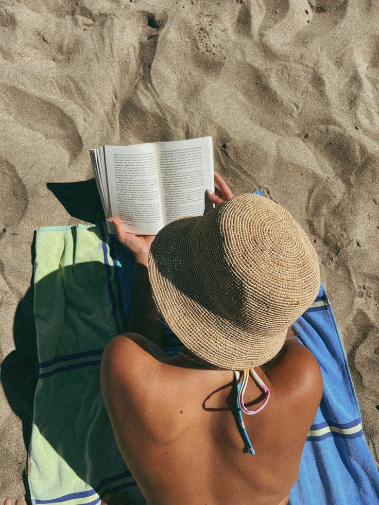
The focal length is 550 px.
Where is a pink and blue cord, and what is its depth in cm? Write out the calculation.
Position in the image: (241, 404)
Endpoints: (247, 450), (248, 369)
Size in the image = sqrt((248 - 247)**2 + (450 - 369)**2) = 81 px
Physical size ~ 14.0 cm
Distance from the camera = focal length * physical size / size in the image = 550 * 14.0 / 81 = 95.1 cm
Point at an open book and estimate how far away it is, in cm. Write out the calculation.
Position in the image: (153, 181)
Endpoints: (99, 191), (213, 171)
Size in the image = sqrt((213 - 99)**2 + (191 - 171)**2) = 116 px
Physical size ~ 26.3 cm
Distance from the camera = focal length * physical size / size in the image = 550 * 26.3 / 116 = 124.7 cm
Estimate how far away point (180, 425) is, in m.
0.95
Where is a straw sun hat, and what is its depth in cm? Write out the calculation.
Position in the image: (233, 279)
Endpoints: (188, 347), (282, 208)
Size in the image = sqrt((282 - 188)**2 + (347 - 208)**2) = 168 px
Physical size ~ 26.7 cm
Distance from the camera = focal length * physical size / size in the image = 550 * 26.7 / 168 = 87.4 cm
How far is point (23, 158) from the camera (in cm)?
127.5
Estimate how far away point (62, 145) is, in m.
1.29
